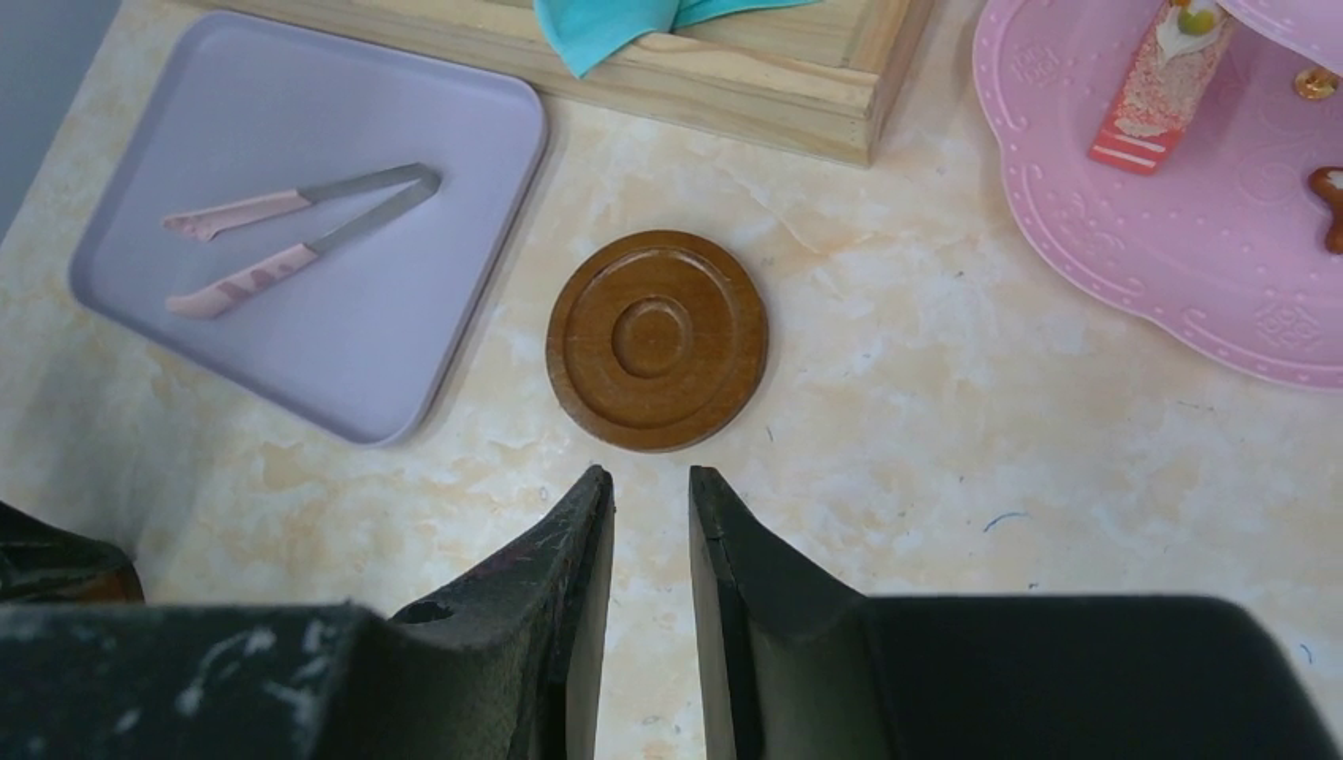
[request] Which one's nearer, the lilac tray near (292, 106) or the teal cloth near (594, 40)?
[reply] teal cloth
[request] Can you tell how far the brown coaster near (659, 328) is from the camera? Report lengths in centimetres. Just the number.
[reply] 33.4
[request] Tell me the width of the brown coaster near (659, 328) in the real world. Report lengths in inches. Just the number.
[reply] 4.3
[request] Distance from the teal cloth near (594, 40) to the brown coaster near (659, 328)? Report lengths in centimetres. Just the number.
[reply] 13.6
